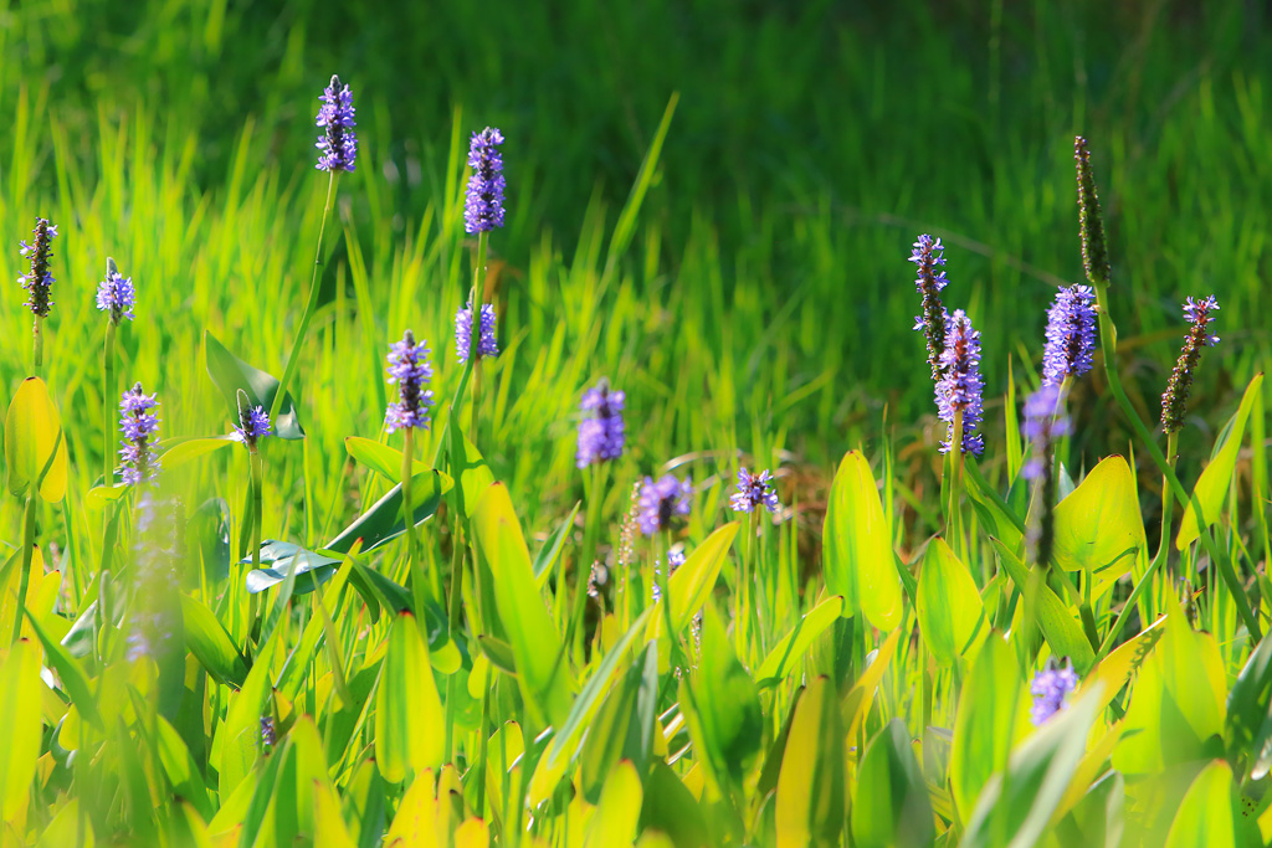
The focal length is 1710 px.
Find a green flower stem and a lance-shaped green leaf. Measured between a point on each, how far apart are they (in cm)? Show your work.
Green flower stem: pixel (1165, 466), depth ≈ 110.2 cm
Lance-shaped green leaf: pixel (522, 607), depth ≈ 101.7 cm
Offset across the image ≈ 41.8 cm
Depth offset = 110.2 - 101.7 = 8.5 cm
Total distance = √(offset across the image² + depth offset²) = √(41.8² + 8.5²) = 42.7 cm
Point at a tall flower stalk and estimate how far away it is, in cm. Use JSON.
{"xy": [1119, 395], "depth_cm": 109.8}
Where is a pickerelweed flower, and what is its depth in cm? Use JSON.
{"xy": [1091, 217], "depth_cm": 103.7}
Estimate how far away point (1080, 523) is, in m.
1.143
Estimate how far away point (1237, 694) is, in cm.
105.8
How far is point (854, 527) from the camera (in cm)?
115.6
